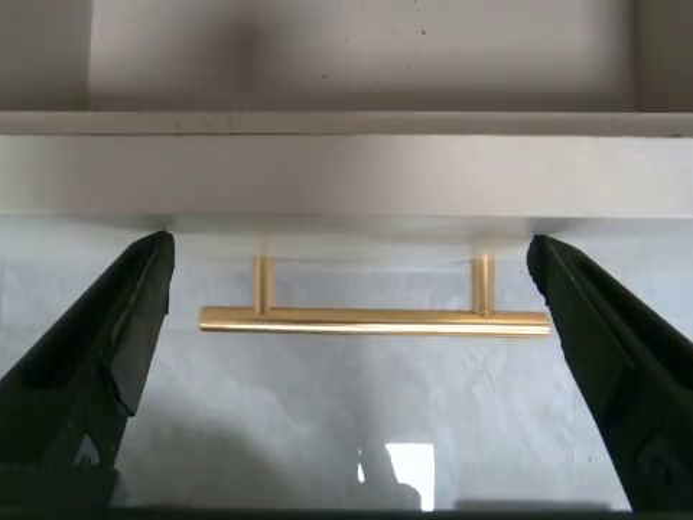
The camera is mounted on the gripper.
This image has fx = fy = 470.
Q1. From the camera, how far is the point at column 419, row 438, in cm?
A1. 64.1 centimetres

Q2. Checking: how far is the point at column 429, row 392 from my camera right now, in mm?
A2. 645 millimetres

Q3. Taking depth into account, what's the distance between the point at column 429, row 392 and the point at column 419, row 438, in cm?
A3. 6.3 centimetres

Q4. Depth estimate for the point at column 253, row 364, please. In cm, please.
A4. 64.0 centimetres

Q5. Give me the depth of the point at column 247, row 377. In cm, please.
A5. 63.8 centimetres

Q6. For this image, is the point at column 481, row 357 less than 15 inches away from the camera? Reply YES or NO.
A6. NO

